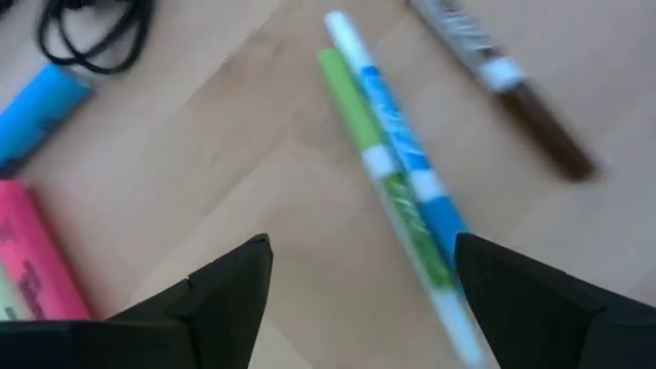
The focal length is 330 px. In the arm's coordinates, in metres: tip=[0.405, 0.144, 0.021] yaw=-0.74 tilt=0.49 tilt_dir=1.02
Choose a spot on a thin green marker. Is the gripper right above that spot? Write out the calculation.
Thin green marker: at (384, 175)
Where the gripper would land: (362, 242)
Gap right in the picture ~ 0.010 m
Gap up in the picture ~ 0.026 m
Picture right, in the arm's axes = (cos(yaw), sin(yaw)) = (cos(-0.74), sin(-0.74)) = (0.738, -0.674)
Picture up, in the arm's axes = (-sin(yaw), cos(yaw)) = (0.674, 0.738)
Move = gap right * picture right + gap up * picture up = 0.010 * (0.738, -0.674) + 0.026 * (0.674, 0.738) = (0.025, 0.012) m
New position = tip + move = (0.405, 0.144) + (0.025, 0.012) = (0.430, 0.156) m
Distance to move = sqrt(0.025**2 + 0.012**2) = 0.028 m
Lined up (within 0.02 m)? 0.028 >= 0.02, so no
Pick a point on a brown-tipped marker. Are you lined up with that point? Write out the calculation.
Brown-tipped marker: at (514, 83)
Where the gripper would land: (362, 242)
Gap right in the picture ~ 0.063 m
Gap up in the picture ~ 0.063 m
Picture right, in the arm's axes = (cos(yaw), sin(yaw)) = (cos(-0.74), sin(-0.74)) = (0.738, -0.674)
Picture up, in the arm's axes = (-sin(yaw), cos(yaw)) = (0.674, 0.738)
Move = gap right * picture right + gap up * picture up = 0.063 * (0.738, -0.674) + 0.063 * (0.674, 0.738) = (0.089, 0.004) m
New position = tip + move = (0.405, 0.144) + (0.089, 0.004) = (0.494, 0.148) m
Distance to move = sqrt(0.089**2 + 0.004**2) = 0.089 m
Lined up (within 0.02 m)? 0.089 >= 0.02, so no
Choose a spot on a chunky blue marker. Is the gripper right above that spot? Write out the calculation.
Chunky blue marker: at (41, 108)
Where the gripper would land: (362, 242)
Gap right in the picture ~ -0.144 m
Gap up in the picture ~ 0.060 m
Picture right, in the arm's axes = (cos(yaw), sin(yaw)) = (cos(-0.74), sin(-0.74)) = (0.738, -0.674)
Picture up, in the arm's axes = (-sin(yaw), cos(yaw)) = (0.674, 0.738)
Move = gap right * picture right + gap up * picture up = -0.144 * (0.738, -0.674) + 0.060 * (0.674, 0.738) = (-0.066, 0.141) m
New position = tip + move = (0.405, 0.144) + (-0.066, 0.141) = (0.339, 0.285) m
Distance to move = sqrt((-0.066)**2 + 0.141**2) = 0.156 m
Lined up (within 0.02 m)? 0.156 >= 0.02, so no
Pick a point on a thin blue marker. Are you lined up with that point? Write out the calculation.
Thin blue marker: at (404, 154)
Where the gripper would land: (362, 242)
Gap right in the picture ~ 0.017 m
Gap up in the picture ~ 0.035 m
Picture right, in the arm's axes = (cos(yaw), sin(yaw)) = (cos(-0.74), sin(-0.74)) = (0.738, -0.674)
Picture up, in the arm's axes = (-sin(yaw), cos(yaw)) = (0.674, 0.738)
Move = gap right * picture right + gap up * picture up = 0.017 * (0.738, -0.674) + 0.035 * (0.674, 0.738) = (0.036, 0.014) m
New position = tip + move = (0.405, 0.144) + (0.036, 0.014) = (0.441, 0.158) m
Distance to move = sqrt(0.036**2 + 0.014**2) = 0.039 m
Lined up (within 0.02 m)? 0.039 >= 0.02, so no
